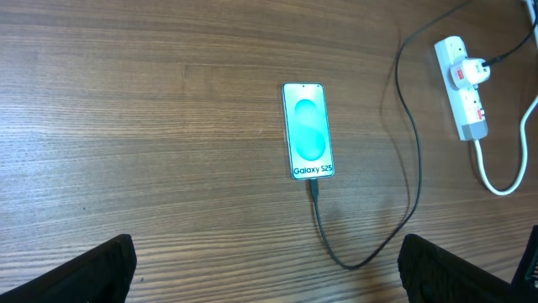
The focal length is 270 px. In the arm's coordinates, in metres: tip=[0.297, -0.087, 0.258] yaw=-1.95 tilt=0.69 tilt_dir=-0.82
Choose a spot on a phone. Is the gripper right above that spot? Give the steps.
Phone: at (307, 133)
Where the gripper would land: (198, 209)
Gap right in the picture ≈ 0.154 m
Gap up in the picture ≈ 0.112 m
Picture right, in the arm's axes = (cos(yaw), sin(yaw)) = (cos(-1.95), sin(-1.95)) = (-0.370, -0.929)
Picture up, in the arm's axes = (-sin(yaw), cos(yaw)) = (0.929, -0.370)
Move = gap right * picture right + gap up * picture up = 0.154 * (-0.370, -0.929) + 0.112 * (0.929, -0.370) = (0.047, -0.185) m
New position = tip + move = (0.297, -0.087) + (0.047, -0.185) = (0.344, -0.272) m
Length of the move = sqrt(0.047^2 + (-0.185)^2) = 0.191 m
Lined up (within 0.02 m)? 0.191 >= 0.02, so no
